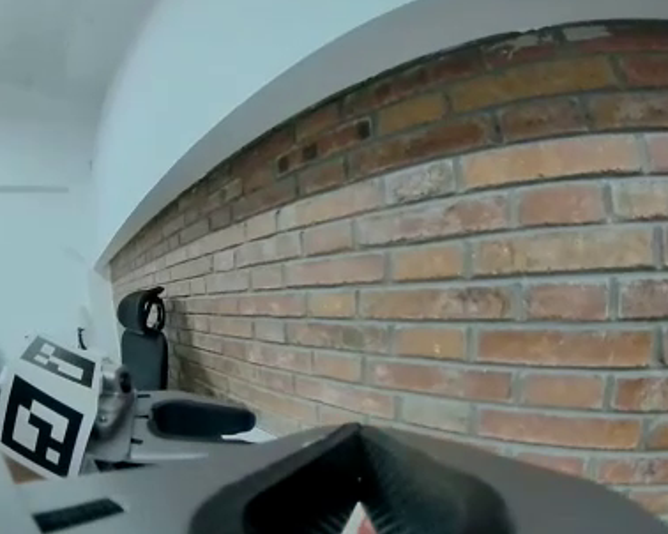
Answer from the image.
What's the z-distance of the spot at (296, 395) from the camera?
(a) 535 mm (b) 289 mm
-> a
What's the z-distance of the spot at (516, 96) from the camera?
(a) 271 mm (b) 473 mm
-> a
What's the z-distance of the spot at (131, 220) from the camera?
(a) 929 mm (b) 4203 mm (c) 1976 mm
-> a
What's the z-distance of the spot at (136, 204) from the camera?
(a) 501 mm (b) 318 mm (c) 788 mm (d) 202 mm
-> c
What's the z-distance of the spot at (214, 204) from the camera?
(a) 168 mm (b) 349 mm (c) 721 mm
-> c
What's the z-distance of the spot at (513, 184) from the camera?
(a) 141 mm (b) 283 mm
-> b
